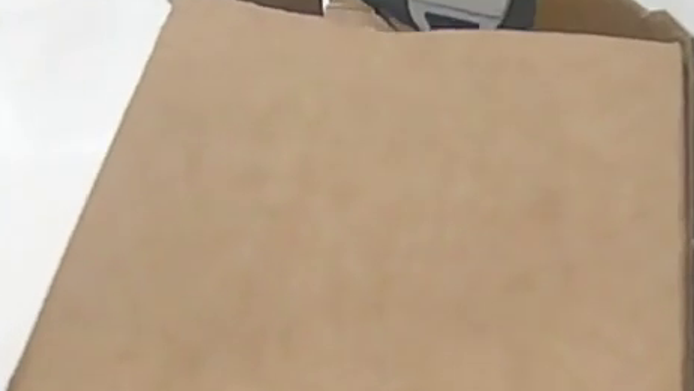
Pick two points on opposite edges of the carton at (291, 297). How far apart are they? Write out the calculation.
Physical size ≈ 8.4 cm
Endpoints: (55, 271), (693, 342)
Size in pixels = √((693 - 55)² + (342 - 271)²) = 642 px
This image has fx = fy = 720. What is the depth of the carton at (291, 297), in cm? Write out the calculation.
Distance from the camera = focal length × physical size / size in pixels = 720 × 8.4 / 642 = 9.4 cm
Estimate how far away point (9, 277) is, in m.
0.19
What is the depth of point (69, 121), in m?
0.21
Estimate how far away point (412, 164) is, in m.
0.10
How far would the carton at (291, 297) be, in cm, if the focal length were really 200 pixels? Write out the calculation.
Distance from the camera = focal length × physical size / size in pixels = 200 × 8.4 / 642 = 2.6 cm
